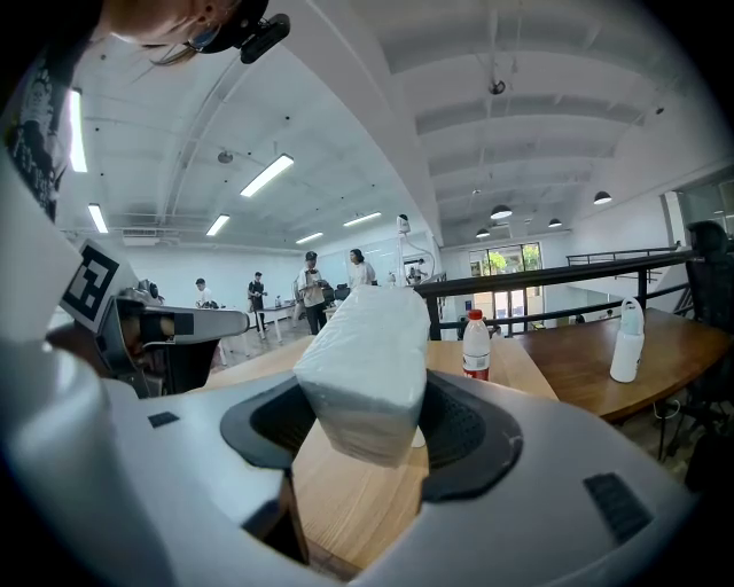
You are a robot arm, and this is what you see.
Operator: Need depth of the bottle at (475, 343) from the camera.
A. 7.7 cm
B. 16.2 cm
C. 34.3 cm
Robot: C
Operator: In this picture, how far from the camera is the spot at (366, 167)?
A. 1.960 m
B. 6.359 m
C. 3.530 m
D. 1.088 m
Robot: C
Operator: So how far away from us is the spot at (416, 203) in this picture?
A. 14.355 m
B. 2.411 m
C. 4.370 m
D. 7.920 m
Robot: B
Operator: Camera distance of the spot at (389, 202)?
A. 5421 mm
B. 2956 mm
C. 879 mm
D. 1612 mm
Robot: A
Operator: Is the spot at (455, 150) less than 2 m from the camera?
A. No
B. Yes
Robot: A
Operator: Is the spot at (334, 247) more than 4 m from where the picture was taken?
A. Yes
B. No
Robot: A
